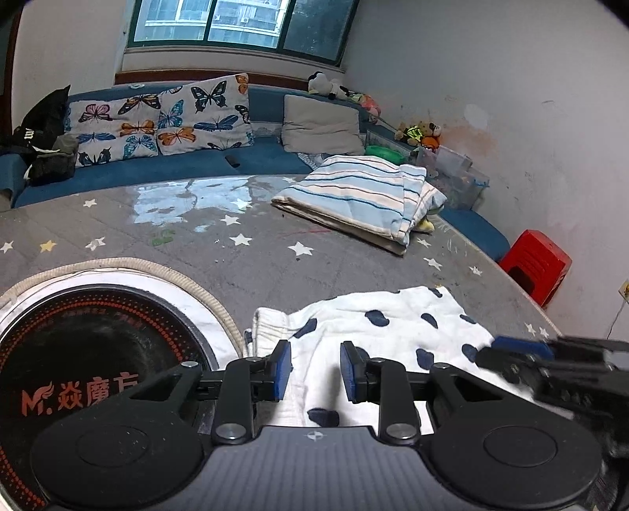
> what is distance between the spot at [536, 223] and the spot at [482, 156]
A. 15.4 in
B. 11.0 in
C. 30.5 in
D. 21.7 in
D. 21.7 in
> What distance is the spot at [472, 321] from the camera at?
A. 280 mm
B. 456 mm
A. 280 mm
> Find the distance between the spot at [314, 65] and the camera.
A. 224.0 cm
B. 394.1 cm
A. 224.0 cm
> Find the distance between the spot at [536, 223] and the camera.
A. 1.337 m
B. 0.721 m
A. 1.337 m
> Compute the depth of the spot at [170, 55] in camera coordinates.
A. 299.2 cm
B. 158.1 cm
B. 158.1 cm
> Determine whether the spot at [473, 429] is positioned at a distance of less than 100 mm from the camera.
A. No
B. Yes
B. Yes
